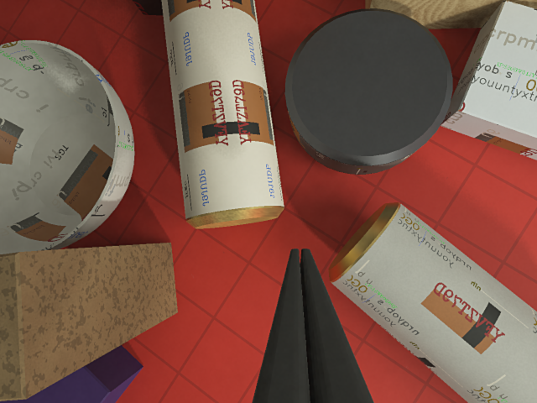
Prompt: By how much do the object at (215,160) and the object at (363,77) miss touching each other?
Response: 1.0 centimetres

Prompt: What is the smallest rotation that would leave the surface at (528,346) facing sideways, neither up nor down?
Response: 70°

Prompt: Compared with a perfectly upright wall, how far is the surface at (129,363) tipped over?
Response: 0°

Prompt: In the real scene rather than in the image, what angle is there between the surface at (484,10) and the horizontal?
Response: 90°

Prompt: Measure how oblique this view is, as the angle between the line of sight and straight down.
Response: 9°

